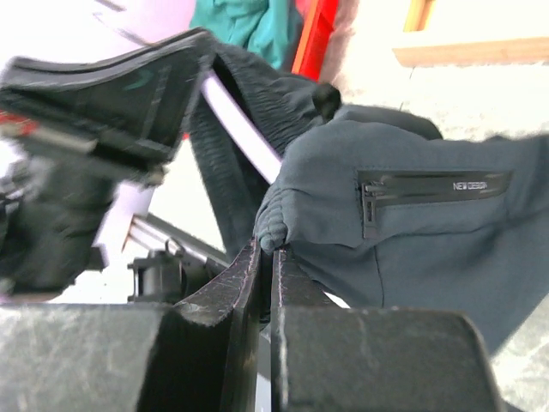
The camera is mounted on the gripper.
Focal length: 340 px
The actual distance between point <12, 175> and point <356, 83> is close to 445mm.
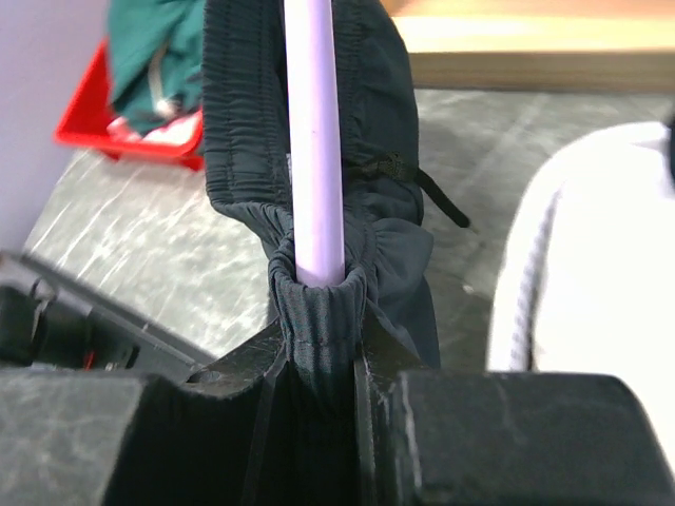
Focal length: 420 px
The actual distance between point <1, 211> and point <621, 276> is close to 841mm.
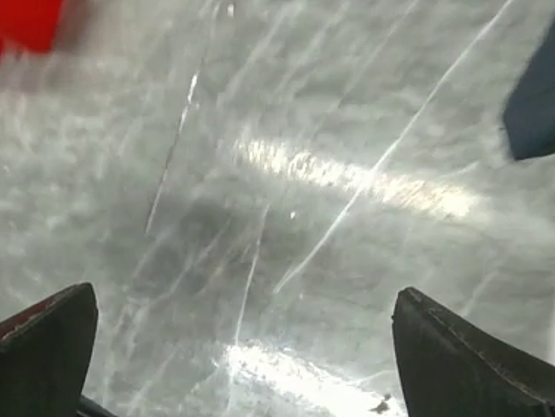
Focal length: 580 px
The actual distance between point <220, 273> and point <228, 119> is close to 90mm.
